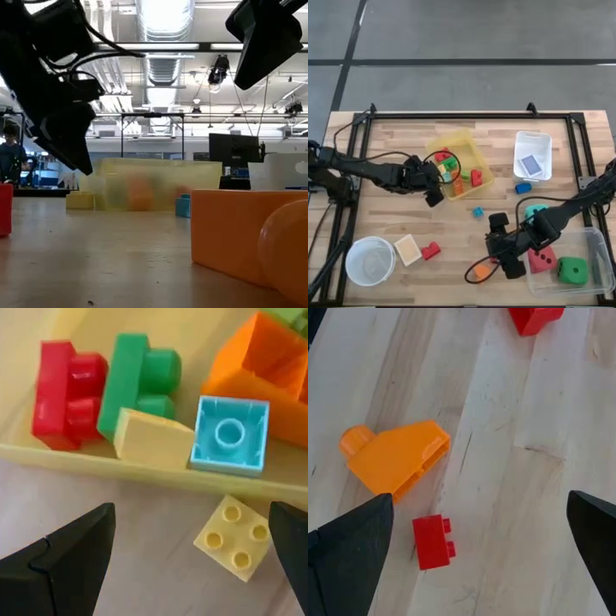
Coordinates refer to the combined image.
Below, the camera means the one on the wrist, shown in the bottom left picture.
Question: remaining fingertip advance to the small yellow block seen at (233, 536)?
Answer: roughly 2.1 cm

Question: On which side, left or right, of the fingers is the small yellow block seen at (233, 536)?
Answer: right

